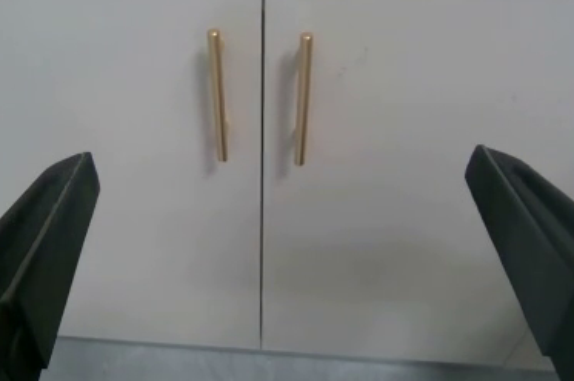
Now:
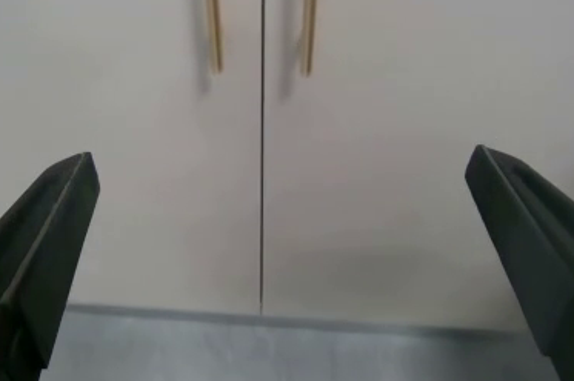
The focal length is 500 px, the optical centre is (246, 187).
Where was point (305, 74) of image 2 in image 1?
[299, 164]
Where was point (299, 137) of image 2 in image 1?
[294, 207]
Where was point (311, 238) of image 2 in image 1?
[305, 287]
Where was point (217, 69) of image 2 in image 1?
[222, 158]
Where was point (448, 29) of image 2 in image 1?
[422, 128]
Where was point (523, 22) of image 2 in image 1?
[486, 123]
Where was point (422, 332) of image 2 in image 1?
[411, 362]
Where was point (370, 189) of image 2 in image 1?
[357, 249]
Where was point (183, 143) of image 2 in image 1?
[191, 210]
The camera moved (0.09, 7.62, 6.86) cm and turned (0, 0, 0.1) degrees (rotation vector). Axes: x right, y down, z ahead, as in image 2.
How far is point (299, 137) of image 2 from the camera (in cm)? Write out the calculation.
Same point in image 1: (294, 207)
Lens distortion: small
Without the rotation = (294, 207) rotated by (0, 0, -0.1) degrees = (294, 207)
Disparity in y = 207 - 137 = 70 px
Pixels from centre = 207 - 187 = 20 px
Depth = (focal length × move down - pixels from centre × move ahead) / disparity = (500 × 7.62 - 20 × 6.86) / 70 = (3810 - 137.2) / 70 = 3672.8 / 70 = 52.5 cm
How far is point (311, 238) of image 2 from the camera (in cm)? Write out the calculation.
Same point in image 1: (305, 287)
Lens distortion: small
Without the rotation = (305, 287) rotated by (0, 0, -0.1) degrees = (305, 287)
Disparity in y = 287 - 238 = 49 px
Pixels from centre = 287 - 187 = 100 px
Depth = (focal length × move down - pixels from centre × move ahead) / disparity = (500 × 7.62 - 100 × 6.86) / 49 = (3810 - 686) / 49 = 3124 / 49 = 63.8 cm
